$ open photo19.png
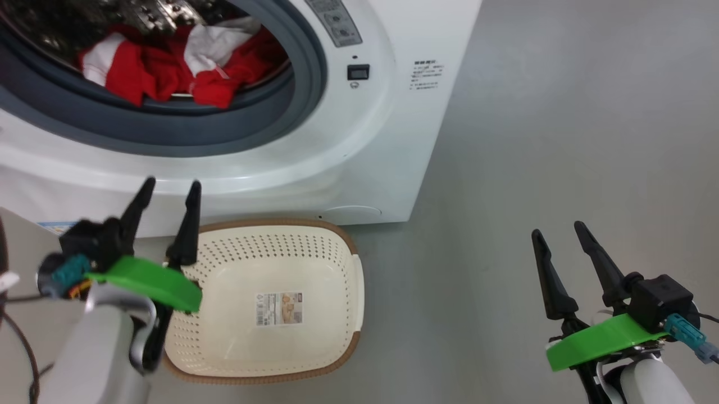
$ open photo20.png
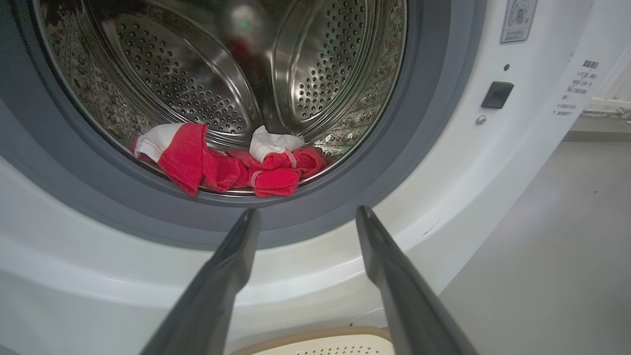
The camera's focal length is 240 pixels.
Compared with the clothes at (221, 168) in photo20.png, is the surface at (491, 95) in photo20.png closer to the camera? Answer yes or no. yes
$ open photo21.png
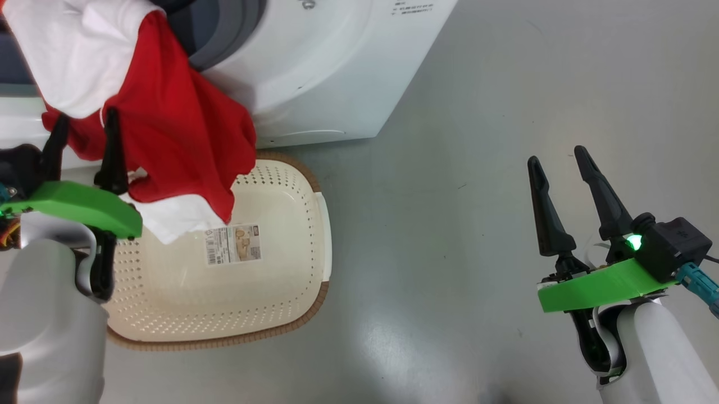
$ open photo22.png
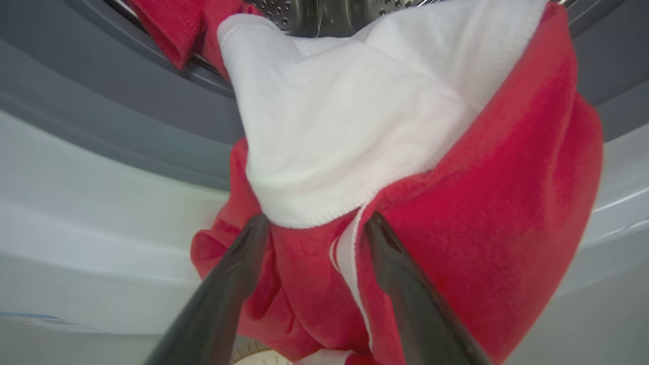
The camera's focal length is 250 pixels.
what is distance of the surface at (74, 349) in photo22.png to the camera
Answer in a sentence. Relative to the camera, the surface at (74, 349) in photo22.png sits at a depth of 28.6 centimetres.
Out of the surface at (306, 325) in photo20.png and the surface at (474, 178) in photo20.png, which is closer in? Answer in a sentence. Of the surface at (306, 325) in photo20.png and the surface at (474, 178) in photo20.png, nearest the camera position is the surface at (474, 178) in photo20.png.
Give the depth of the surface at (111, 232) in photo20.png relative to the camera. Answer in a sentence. Along the camera's viewing axis, the surface at (111, 232) in photo20.png is 19.8 centimetres out.
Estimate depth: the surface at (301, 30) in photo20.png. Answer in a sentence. The distance between the camera and the surface at (301, 30) in photo20.png comes out to 41.3 centimetres.
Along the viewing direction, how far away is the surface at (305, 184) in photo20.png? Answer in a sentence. Judging by eye, the surface at (305, 184) in photo20.png is 28.0 centimetres from the camera.
